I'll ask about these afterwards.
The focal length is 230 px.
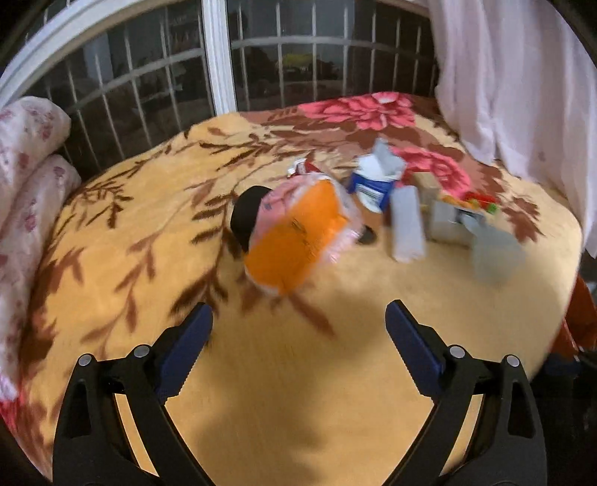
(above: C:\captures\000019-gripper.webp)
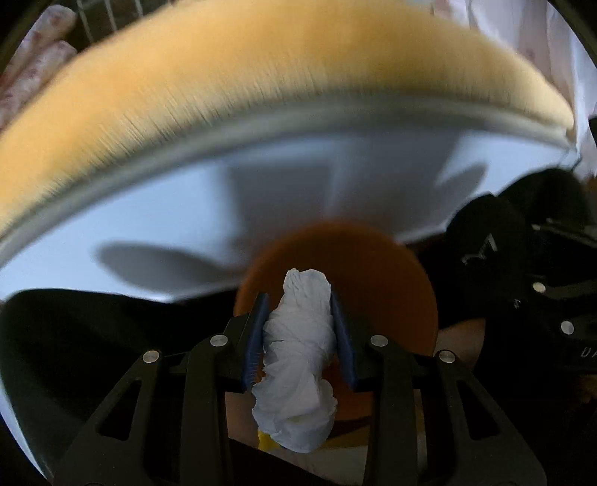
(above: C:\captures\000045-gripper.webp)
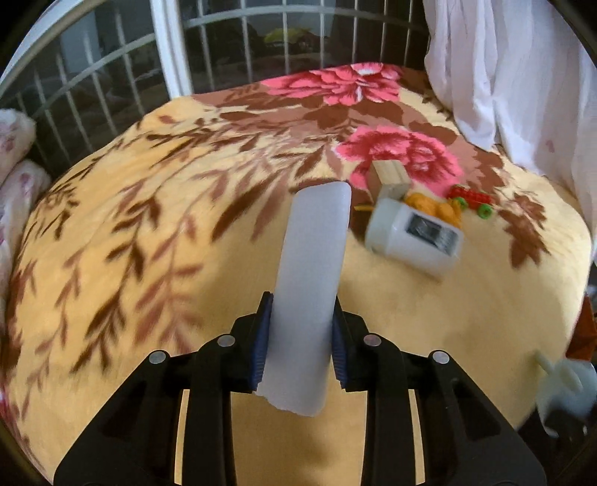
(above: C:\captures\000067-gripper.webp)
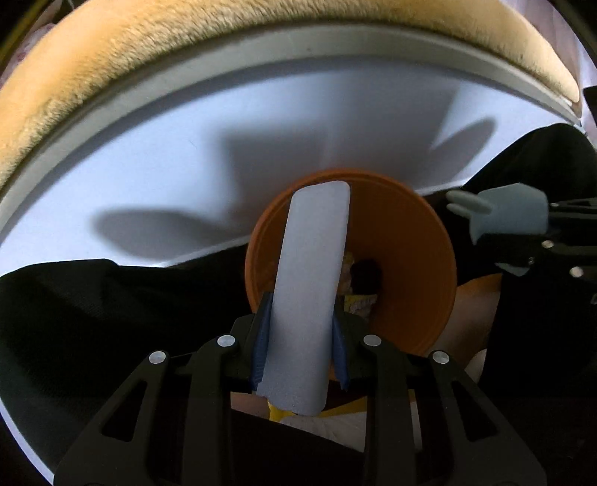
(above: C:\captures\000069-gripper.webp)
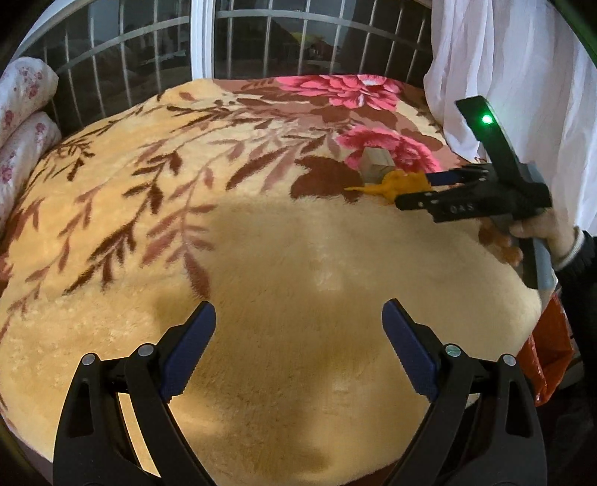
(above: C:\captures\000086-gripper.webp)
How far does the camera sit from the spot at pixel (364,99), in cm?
46.8 cm.
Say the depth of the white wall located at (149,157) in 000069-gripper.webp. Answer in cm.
15.4 cm.
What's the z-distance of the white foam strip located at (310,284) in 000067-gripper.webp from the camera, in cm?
Roughly 10.4 cm from the viewpoint.
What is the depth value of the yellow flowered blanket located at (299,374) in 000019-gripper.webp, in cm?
The yellow flowered blanket located at (299,374) in 000019-gripper.webp sits about 14.3 cm away.
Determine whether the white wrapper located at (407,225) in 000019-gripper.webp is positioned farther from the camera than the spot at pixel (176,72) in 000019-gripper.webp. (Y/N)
N
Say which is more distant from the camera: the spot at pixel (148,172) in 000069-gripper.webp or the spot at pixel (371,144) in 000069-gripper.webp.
It's the spot at pixel (371,144) in 000069-gripper.webp.
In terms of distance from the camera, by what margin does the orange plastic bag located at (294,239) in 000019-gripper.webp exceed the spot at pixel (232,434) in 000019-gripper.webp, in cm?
It's 7.2 cm farther away.
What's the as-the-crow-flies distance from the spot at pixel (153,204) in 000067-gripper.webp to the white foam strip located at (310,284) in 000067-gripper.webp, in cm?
The distance is about 22.9 cm.
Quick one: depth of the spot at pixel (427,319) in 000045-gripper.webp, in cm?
It's about 24.1 cm away.
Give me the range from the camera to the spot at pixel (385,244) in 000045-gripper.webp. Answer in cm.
About 27.2 cm from the camera.
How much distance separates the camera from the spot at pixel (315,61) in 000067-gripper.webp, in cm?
Roughly 52.8 cm.
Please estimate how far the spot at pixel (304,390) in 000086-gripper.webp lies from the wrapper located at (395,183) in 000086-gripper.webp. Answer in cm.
24.0 cm
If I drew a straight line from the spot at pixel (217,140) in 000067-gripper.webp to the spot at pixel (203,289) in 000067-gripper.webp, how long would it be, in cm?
23.8 cm or so.
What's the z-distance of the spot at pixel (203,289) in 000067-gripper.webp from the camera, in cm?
Close to 18.1 cm.
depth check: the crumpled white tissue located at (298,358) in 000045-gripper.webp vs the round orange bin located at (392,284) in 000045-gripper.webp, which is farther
The round orange bin is further away.
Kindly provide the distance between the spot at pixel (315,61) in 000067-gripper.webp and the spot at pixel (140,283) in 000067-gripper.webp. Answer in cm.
I'd say 70.4 cm.
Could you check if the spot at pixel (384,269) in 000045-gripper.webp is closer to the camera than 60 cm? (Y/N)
Y
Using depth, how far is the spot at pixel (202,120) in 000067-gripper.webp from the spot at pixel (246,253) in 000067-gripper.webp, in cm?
Somewhere around 31.0 cm.
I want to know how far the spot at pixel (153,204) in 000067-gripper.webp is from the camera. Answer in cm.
Close to 23.1 cm.
